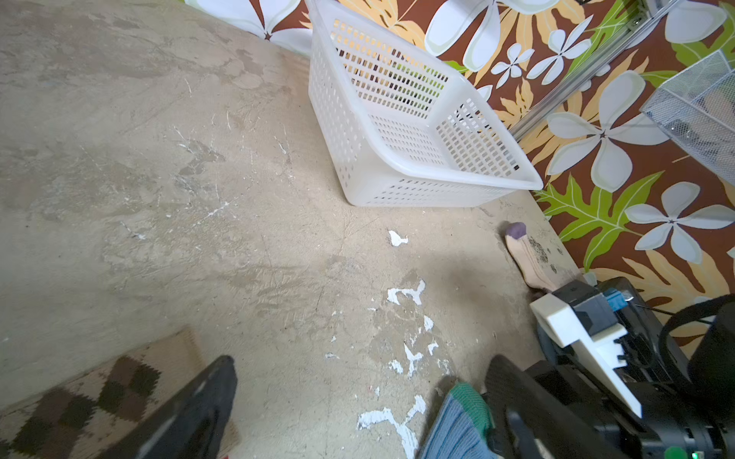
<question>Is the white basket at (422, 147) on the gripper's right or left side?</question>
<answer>right</answer>
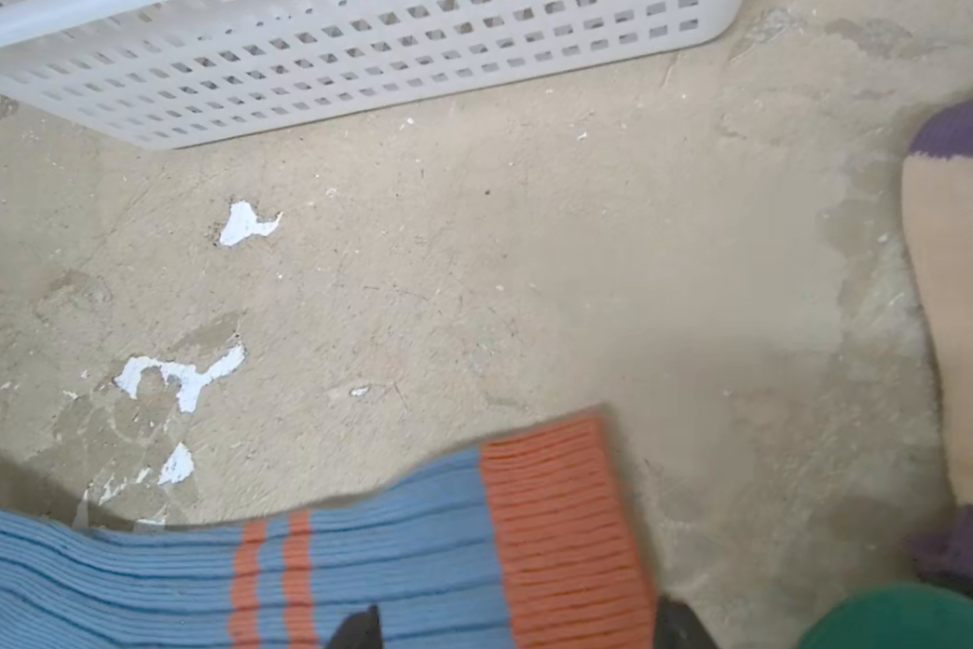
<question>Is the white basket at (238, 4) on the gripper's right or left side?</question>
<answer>left</answer>
